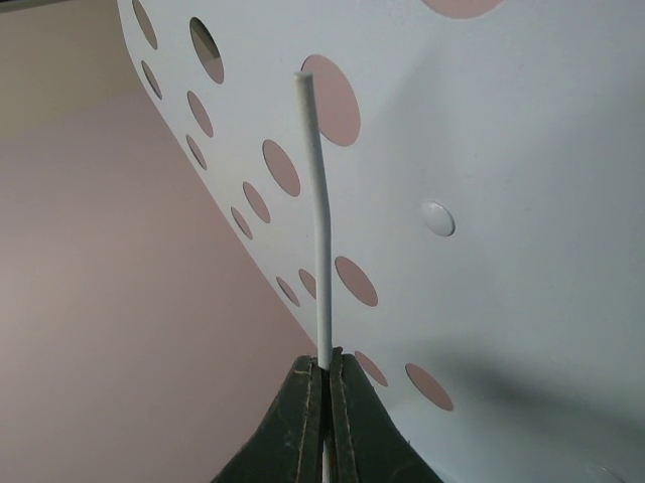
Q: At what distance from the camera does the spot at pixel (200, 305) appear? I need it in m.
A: about 0.637 metres
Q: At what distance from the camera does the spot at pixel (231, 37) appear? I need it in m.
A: about 0.115 metres
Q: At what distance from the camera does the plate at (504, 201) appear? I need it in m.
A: about 0.068 metres
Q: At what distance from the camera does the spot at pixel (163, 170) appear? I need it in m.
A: about 0.676 metres
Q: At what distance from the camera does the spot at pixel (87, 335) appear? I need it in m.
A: about 0.558 metres
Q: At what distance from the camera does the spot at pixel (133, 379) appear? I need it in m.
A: about 0.566 metres
